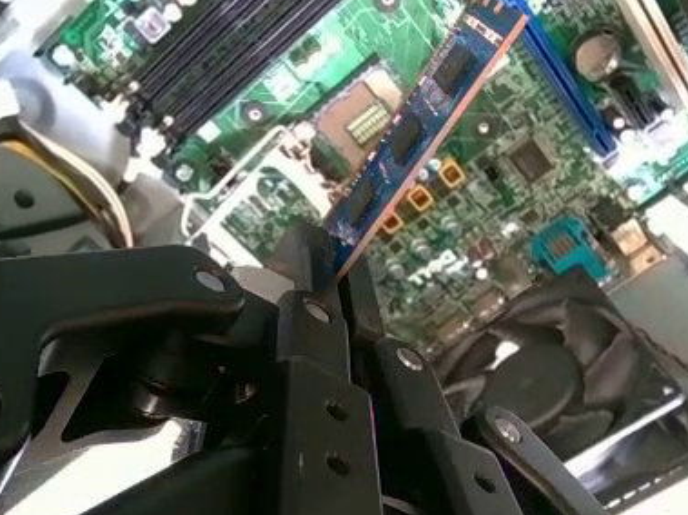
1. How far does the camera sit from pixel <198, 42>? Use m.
About 0.301 metres from the camera.
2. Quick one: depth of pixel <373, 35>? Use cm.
It's about 31.5 centimetres away.
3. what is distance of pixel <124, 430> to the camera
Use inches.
It's 4.1 inches away.
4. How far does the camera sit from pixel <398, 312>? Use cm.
38.8 centimetres from the camera.
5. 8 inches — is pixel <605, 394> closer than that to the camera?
nope
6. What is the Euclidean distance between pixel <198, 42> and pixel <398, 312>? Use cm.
17.3 centimetres
